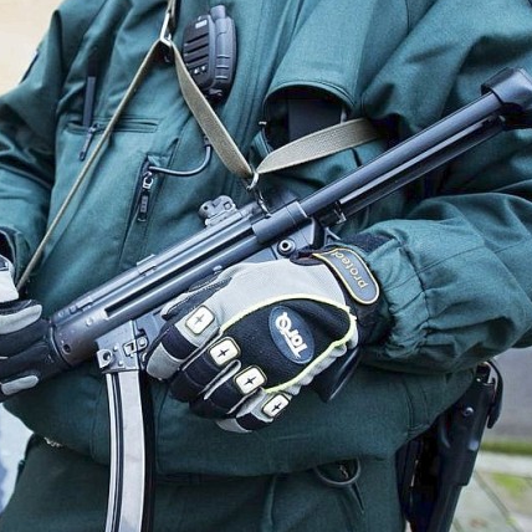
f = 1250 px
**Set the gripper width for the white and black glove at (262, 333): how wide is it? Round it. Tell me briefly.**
To grasp the white and black glove at (262, 333), the gripper must open about 0.11 meters.

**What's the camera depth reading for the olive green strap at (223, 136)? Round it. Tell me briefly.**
Measured from the camera, the olive green strap at (223, 136) is 1.09 meters away.

